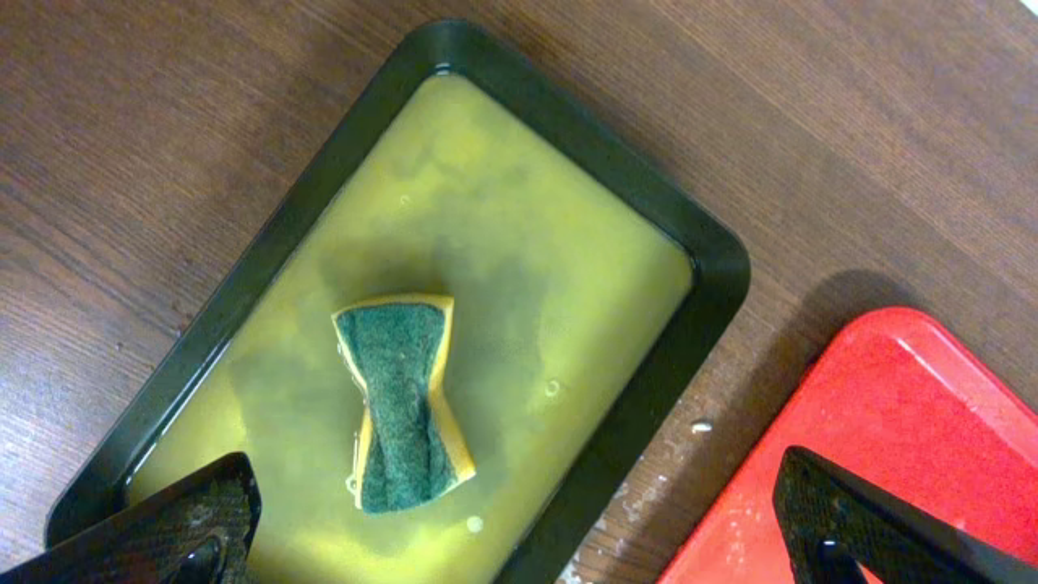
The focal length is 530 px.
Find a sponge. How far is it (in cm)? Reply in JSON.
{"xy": [412, 464], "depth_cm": 23.1}
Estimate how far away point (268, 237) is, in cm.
21.5
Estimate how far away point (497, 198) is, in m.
0.262
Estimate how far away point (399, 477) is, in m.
0.229
